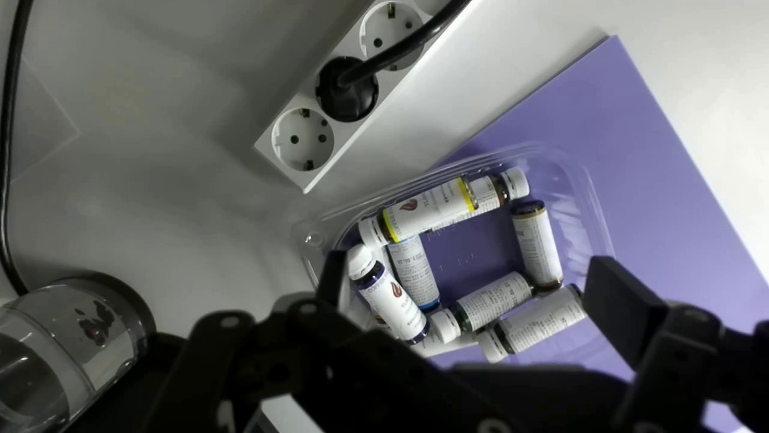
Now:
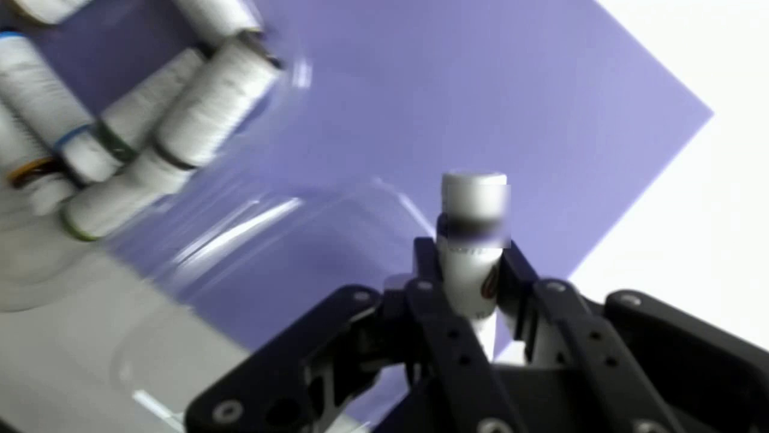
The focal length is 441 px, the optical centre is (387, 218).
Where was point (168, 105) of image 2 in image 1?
[501, 306]
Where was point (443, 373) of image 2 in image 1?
on the gripper
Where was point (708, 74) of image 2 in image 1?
out of view
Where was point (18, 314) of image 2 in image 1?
hidden
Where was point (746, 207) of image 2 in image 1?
out of view
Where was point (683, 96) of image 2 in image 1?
out of view
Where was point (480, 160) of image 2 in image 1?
hidden
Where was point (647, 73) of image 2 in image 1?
out of view
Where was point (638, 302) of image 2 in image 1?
on the gripper
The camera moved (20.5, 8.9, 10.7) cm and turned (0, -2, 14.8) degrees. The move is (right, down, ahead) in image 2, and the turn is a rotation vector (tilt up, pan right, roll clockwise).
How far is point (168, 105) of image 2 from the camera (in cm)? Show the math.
Match in image 1: (501, 306)
Lens distortion: small
Without the rotation = (501, 306) rotated by (0, 2, -14.8) degrees = (536, 273)
Disparity in x = 536 - 168 = 368 px
Pixels from centre = 536 - 387 = 149 px
Depth = (focal length * move right - pixels from centre * move ahead) / disparity = (441 * 20.5 - 149 * 10.7) / 368 = (9040.5 - 1594.3) / 368 = 7446.2 / 368 = 20.2 cm
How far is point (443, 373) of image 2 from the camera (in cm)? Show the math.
Match in image 1: it moves with the camera, so can't triangulate
Depth by eye ~ 8.4 cm
